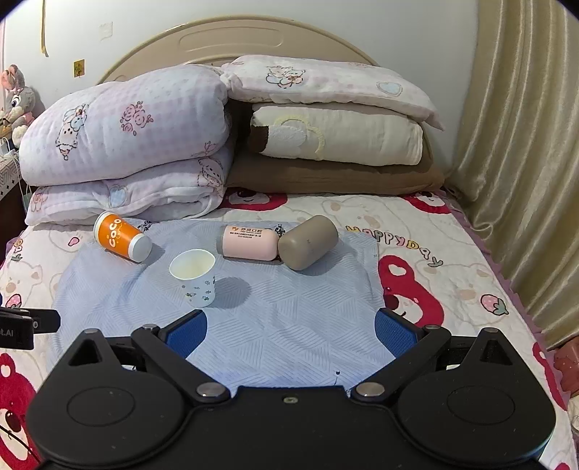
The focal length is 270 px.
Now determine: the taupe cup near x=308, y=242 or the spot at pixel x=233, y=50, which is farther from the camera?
The spot at pixel x=233, y=50.
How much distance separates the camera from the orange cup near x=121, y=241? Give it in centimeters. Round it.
48 cm.
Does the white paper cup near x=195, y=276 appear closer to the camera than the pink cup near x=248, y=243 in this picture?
Yes.
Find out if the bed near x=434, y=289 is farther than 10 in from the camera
Yes.
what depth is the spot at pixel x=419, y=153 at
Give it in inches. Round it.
27 in.
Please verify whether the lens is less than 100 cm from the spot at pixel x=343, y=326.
Yes.
